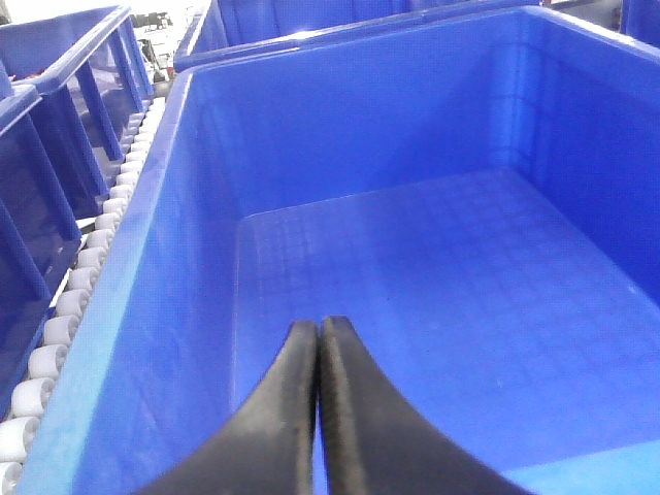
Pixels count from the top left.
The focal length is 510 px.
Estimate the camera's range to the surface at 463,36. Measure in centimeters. 46 centimeters
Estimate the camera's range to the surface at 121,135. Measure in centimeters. 76 centimeters
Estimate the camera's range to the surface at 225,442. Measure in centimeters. 7 centimeters
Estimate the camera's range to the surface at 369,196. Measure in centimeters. 54 centimeters
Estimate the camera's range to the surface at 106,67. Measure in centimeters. 74 centimeters
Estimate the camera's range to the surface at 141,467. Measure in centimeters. 19 centimeters
